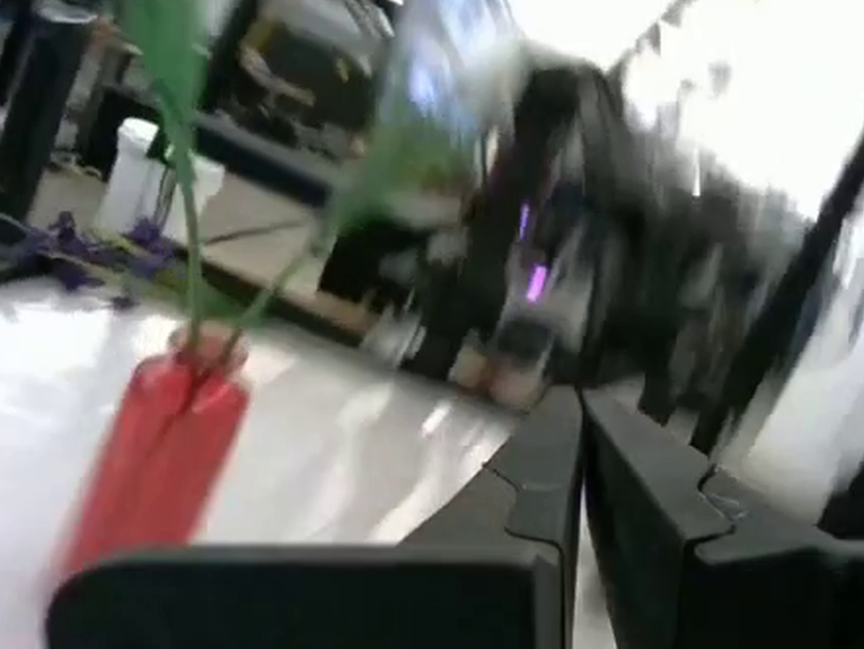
sideways and vertical correction to aim the gripper at the red vase at (171, 440)? No need to be exact. Answer in a sentence.
Move the gripper 7 inches to the left and 4 inches down.
Camera-to-red vase at (171, 440) range? No need to be exact. Tell me briefly.
11 inches or so.
